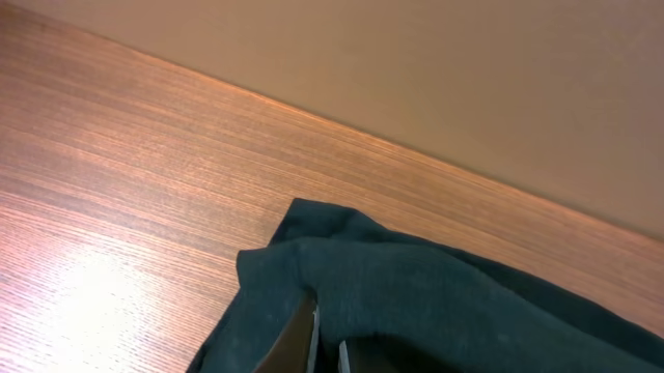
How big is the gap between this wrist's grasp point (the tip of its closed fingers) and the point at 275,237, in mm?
259

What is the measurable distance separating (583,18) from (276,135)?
0.343 m

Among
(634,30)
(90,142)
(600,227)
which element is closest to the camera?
(634,30)

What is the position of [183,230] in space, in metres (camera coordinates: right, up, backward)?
(-0.150, -0.043, -0.335)

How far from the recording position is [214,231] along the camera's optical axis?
34.1 cm

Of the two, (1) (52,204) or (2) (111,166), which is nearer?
(1) (52,204)

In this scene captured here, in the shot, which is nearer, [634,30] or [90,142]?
[634,30]

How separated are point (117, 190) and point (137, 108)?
5.12 inches

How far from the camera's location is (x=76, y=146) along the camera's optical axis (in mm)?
372

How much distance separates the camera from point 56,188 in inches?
13.26

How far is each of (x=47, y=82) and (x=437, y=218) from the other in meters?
0.518

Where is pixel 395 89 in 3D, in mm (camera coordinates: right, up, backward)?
(77, 121, -416)

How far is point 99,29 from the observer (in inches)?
19.06

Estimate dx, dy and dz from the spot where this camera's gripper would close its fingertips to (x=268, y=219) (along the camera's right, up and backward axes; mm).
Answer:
(-69, 0, -267)

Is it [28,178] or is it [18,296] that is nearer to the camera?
[18,296]

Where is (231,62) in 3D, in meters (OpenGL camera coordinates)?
(-0.138, 0.171, -0.458)

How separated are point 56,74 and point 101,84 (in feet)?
0.189

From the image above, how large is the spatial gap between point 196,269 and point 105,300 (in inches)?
2.95

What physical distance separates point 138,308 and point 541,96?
45.2cm

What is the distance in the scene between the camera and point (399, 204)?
0.410 m

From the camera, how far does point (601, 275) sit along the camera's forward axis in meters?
0.405

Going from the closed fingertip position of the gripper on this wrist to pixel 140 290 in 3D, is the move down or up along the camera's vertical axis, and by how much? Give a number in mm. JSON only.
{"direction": "down", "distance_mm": 57}

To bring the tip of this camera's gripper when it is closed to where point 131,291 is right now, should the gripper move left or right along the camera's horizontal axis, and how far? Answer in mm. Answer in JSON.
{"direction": "left", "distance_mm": 175}

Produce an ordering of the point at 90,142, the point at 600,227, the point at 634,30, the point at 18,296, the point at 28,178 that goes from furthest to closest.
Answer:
the point at 600,227 > the point at 90,142 > the point at 28,178 > the point at 634,30 > the point at 18,296

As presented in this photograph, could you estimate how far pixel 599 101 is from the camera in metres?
0.354

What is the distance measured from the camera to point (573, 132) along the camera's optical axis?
15.30 inches

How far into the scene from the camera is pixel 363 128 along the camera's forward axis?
477mm
